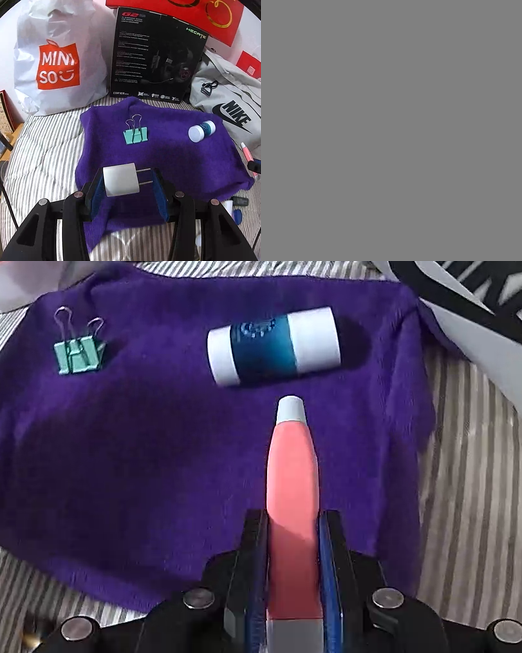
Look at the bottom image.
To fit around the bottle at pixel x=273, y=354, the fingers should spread 0.04 metres.
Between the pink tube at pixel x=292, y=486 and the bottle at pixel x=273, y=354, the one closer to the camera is the pink tube.
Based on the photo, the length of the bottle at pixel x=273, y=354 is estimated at 0.08 metres.
